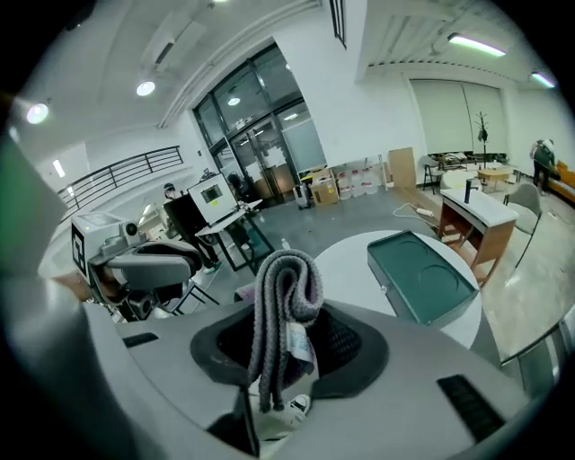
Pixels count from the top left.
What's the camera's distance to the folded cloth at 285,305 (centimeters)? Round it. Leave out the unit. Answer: 7
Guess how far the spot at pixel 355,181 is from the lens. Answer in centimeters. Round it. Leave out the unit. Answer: 252
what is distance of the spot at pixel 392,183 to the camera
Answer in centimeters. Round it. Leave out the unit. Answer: 259
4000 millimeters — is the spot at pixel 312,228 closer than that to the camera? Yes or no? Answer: yes
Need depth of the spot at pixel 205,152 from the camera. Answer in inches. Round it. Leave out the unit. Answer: 148
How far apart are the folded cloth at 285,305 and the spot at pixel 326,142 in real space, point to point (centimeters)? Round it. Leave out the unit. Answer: 345
